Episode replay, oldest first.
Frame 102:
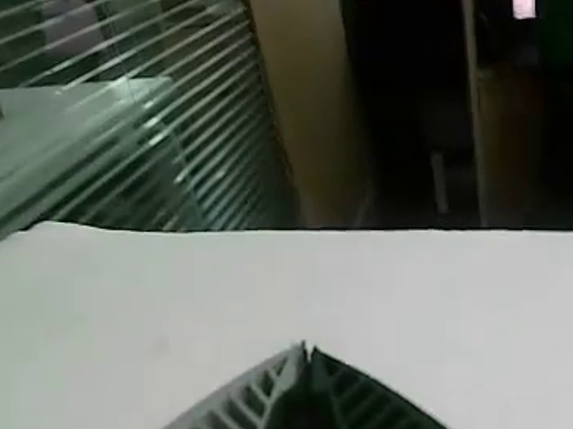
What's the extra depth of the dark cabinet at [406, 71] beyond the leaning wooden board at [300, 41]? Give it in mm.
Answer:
452 mm
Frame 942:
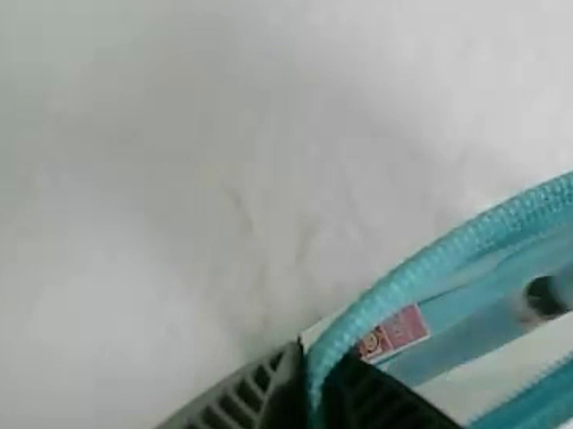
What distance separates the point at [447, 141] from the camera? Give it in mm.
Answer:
335 mm
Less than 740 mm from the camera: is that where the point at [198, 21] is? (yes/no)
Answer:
yes
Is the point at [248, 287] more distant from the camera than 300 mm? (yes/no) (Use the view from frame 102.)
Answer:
yes
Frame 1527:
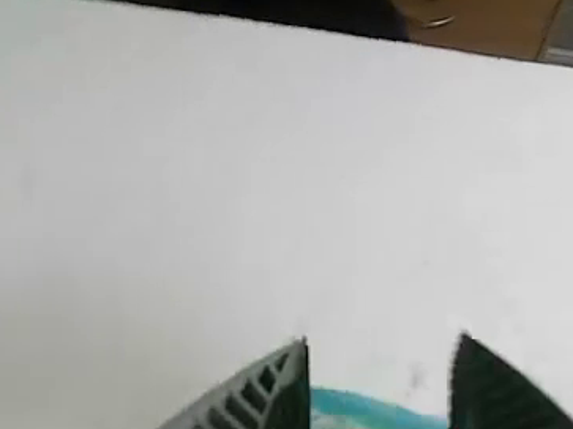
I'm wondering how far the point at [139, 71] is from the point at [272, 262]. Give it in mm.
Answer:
169 mm
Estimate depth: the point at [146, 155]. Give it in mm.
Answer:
450 mm
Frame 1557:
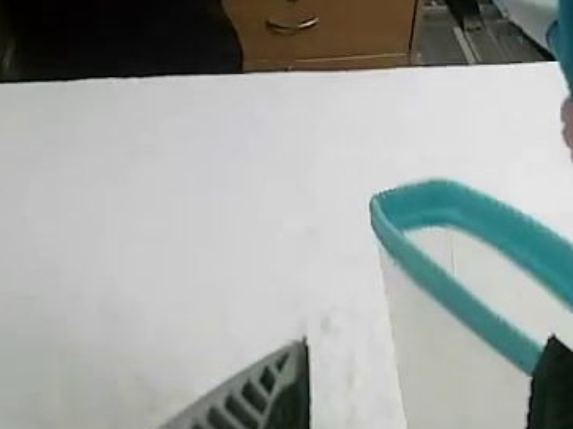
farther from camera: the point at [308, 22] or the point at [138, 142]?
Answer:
the point at [308, 22]
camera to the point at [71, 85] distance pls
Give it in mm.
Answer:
572 mm
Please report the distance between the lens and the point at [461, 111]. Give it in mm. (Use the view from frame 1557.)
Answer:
550 mm
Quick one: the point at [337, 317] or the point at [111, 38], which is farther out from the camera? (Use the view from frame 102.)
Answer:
the point at [111, 38]
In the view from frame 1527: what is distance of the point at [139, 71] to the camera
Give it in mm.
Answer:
485 mm
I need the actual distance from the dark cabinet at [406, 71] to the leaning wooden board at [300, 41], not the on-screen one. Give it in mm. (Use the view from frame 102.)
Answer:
518 mm
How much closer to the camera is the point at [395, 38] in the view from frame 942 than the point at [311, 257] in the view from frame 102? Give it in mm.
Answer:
151 mm
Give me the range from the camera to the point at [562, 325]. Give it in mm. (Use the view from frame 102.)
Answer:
387 mm
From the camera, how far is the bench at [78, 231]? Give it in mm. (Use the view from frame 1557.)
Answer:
470 mm
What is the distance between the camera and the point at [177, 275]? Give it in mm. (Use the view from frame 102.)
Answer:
515 mm
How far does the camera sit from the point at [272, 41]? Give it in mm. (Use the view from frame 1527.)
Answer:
503 mm
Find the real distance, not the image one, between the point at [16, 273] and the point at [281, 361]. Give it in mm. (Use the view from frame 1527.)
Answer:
310 mm
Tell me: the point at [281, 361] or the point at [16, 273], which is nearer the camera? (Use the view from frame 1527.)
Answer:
the point at [281, 361]
